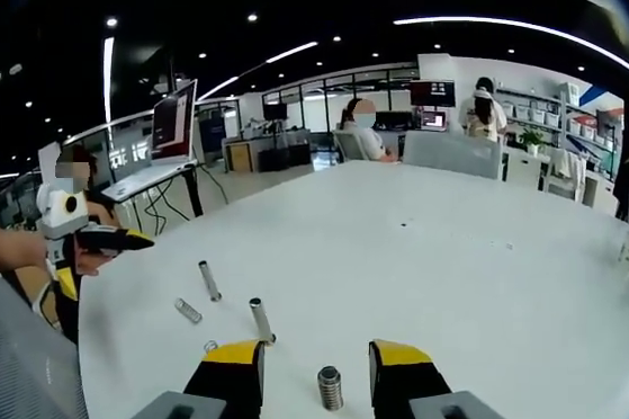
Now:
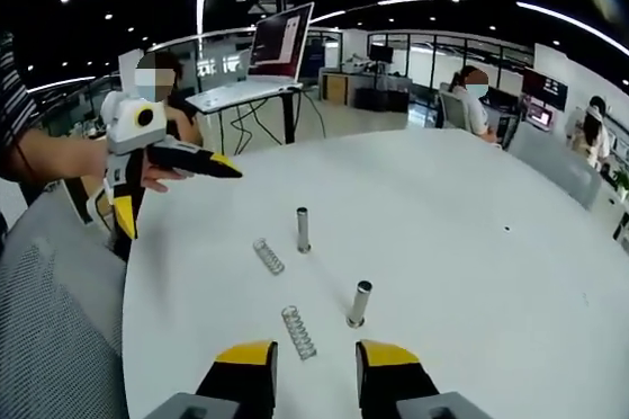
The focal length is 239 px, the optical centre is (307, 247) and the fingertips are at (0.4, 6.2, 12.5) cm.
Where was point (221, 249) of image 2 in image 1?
[149, 314]
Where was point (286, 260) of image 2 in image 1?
[202, 310]
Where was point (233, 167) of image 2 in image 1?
[146, 237]
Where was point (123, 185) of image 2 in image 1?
[62, 261]
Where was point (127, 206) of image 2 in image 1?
[69, 276]
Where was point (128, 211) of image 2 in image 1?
[70, 280]
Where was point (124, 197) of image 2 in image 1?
[65, 269]
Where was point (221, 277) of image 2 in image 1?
[153, 335]
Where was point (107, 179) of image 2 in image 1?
[49, 259]
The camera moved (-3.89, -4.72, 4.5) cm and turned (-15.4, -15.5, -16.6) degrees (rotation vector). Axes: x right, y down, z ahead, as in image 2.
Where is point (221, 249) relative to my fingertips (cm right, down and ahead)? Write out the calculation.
Same point in image 1: (149, 314)
Lens distortion: too large to triangulate
Depth ≈ 30.4 cm
Right of the camera ≈ -11.6 cm
Down from the camera ≈ 0.3 cm
From the fingertips = (right, down, depth) − fingertips = (-11.6, 0.3, 30.4) − (0.4, 6.2, 12.5) = (-12.0, -5.9, 17.9) cm
Between the fingers? no
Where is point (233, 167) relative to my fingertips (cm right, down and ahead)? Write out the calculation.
Same point in image 1: (146, 237)
Lens distortion: too large to triangulate
Depth ≈ 27.2 cm
Right of the camera ≈ -9.1 cm
Down from the camera ≈ -9.8 cm
From the fingertips = (right, down, depth) − fingertips = (-9.1, -9.8, 27.2) − (0.4, 6.2, 12.5) = (-9.5, -16.0, 14.7) cm
Between the fingers? no
